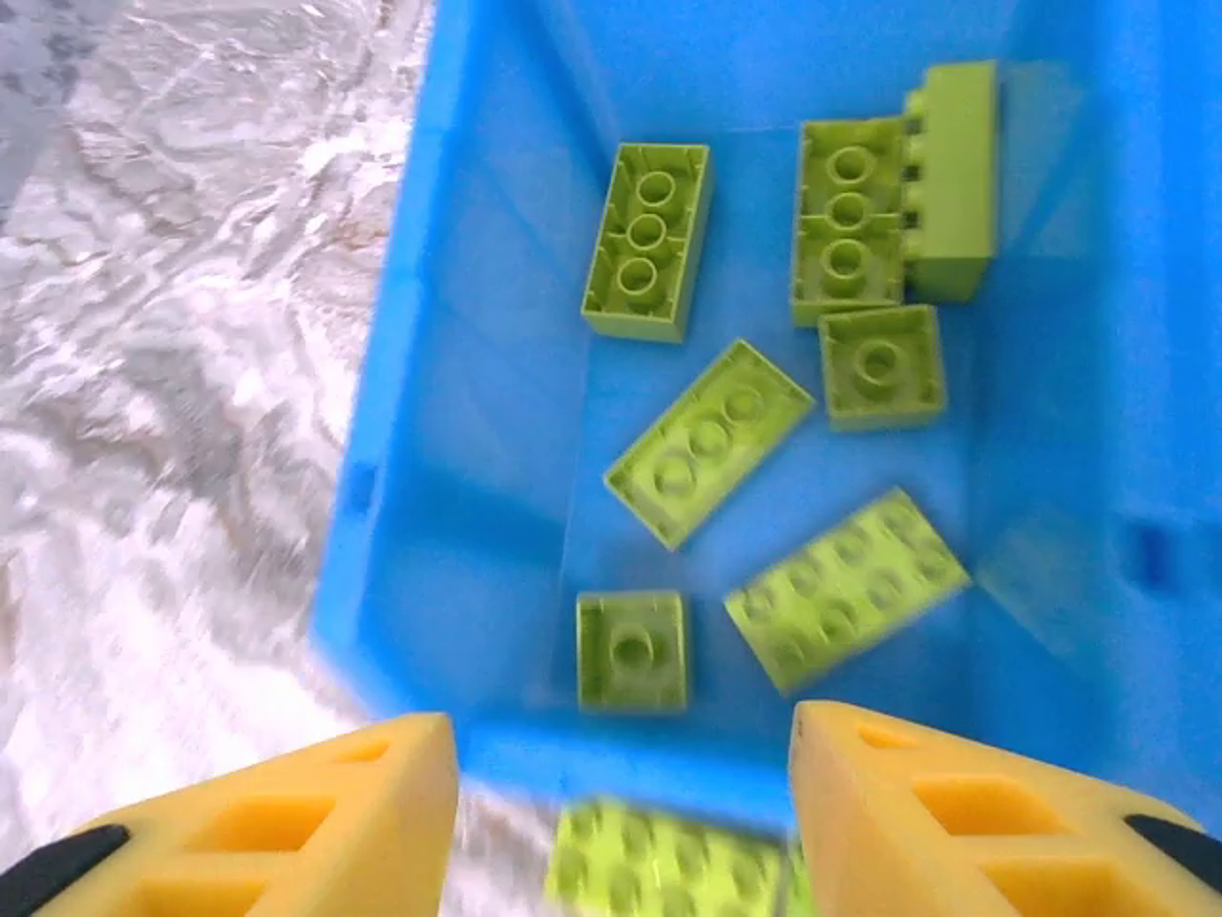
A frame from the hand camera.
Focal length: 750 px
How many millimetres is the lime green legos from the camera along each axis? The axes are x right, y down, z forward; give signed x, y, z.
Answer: (30, -5, 237)
